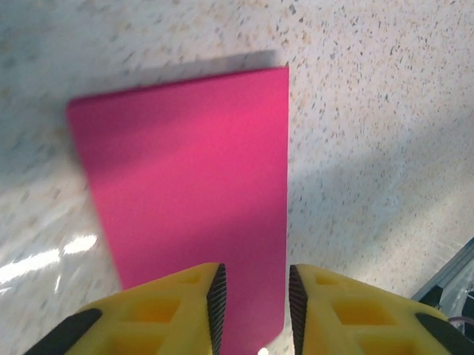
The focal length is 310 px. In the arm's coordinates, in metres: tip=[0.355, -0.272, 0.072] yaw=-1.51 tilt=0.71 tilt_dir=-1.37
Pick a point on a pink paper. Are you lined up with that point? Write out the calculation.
Pink paper: at (184, 158)
Spot straight below the gripper: (173, 205)
Gap right in the image ≈ 0.006 m
Gap up in the image ≈ 0.021 m
Image right, in the arm's axes = (cos(yaw), sin(yaw)) = (cos(-1.51), sin(-1.51)) = (0.061, -0.998)
Image up, in the arm's axes = (-sin(yaw), cos(yaw)) = (0.998, 0.061)
Move = gap right × image right + gap up × image up = 0.006 × (0.061, -0.998) + 0.021 × (0.998, 0.061) = (0.021, -0.005) m
Goal = tip + move = (0.355, -0.272) + (0.021, -0.005) = (0.376, -0.277) m
Distance to move = √(0.021² + (-0.005)²) = 0.022 m
Lined up (within 0.02 m)? 0.022 ≥ 0.02, so no
